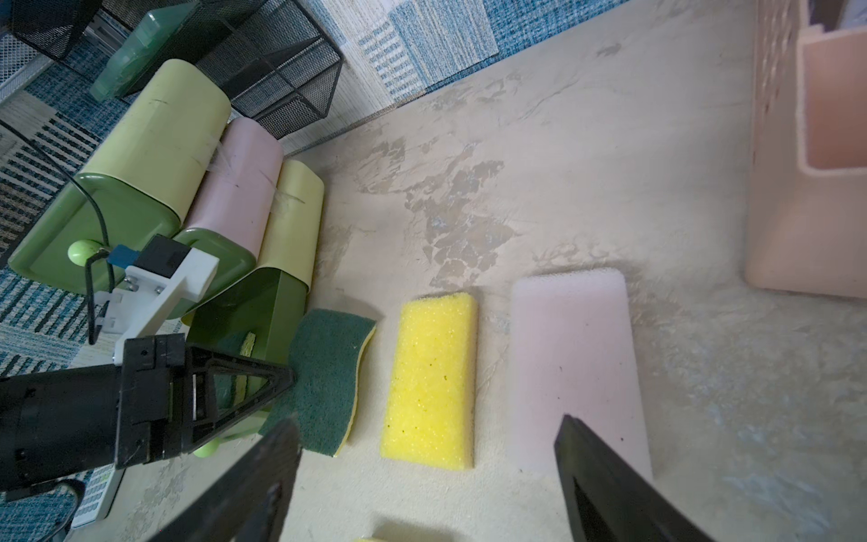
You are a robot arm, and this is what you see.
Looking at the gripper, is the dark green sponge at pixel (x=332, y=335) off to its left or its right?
For the dark green sponge at pixel (x=332, y=335), it's left.
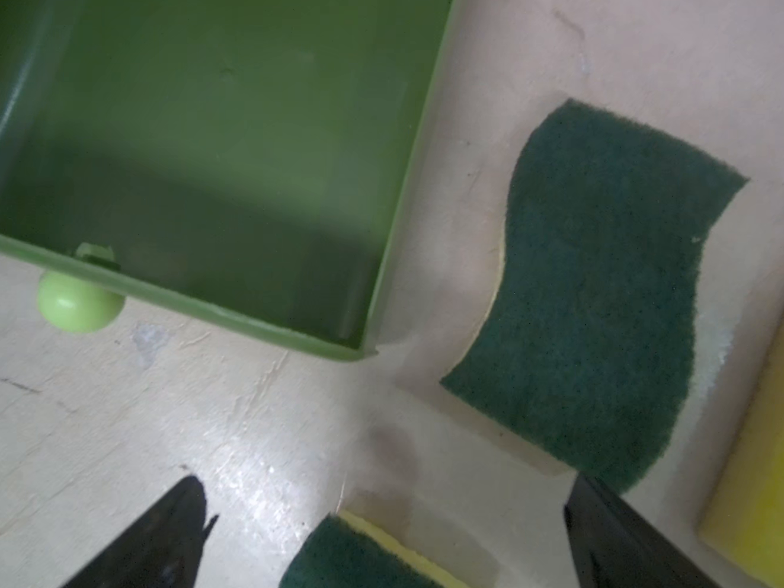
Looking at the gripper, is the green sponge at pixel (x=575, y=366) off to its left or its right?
For the green sponge at pixel (x=575, y=366), it's right.
